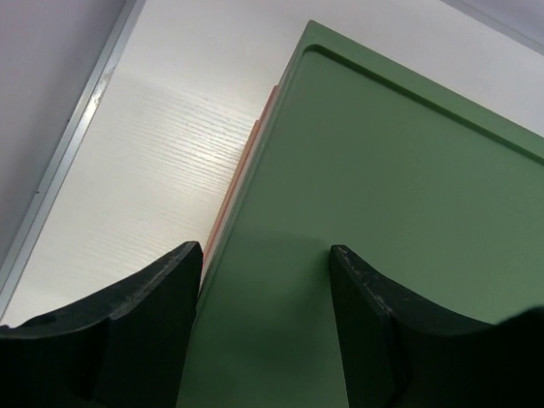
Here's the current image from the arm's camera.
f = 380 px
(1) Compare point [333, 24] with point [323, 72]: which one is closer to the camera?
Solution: Point [323, 72].
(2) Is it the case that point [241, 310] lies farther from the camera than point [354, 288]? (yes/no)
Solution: Yes.
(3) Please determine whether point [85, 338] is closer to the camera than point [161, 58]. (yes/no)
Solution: Yes.
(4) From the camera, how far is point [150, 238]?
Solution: ~13.8 inches.
